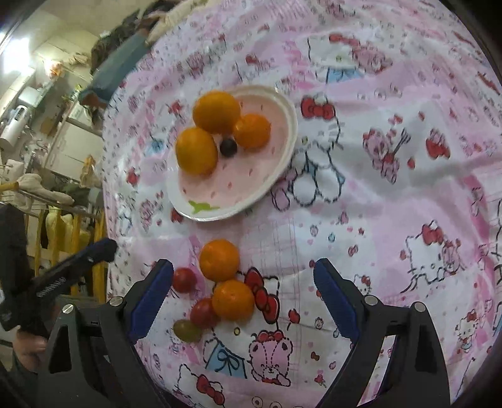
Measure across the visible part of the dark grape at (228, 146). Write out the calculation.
True size ≈ 2.7 cm
Endpoints: (228, 137), (228, 158)
Size in pixels = 158 − 137 = 21 px
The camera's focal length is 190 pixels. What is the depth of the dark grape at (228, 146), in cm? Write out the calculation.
Distance from the camera = focal length × true size / size in pixels = 190 × 2.7 / 21 = 24.4 cm
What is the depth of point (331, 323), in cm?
12.6
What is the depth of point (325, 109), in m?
0.18
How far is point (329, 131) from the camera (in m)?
0.17
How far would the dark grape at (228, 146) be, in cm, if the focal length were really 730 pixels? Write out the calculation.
Distance from the camera = focal length × true size / size in pixels = 730 × 2.7 / 21 = 93.9 cm
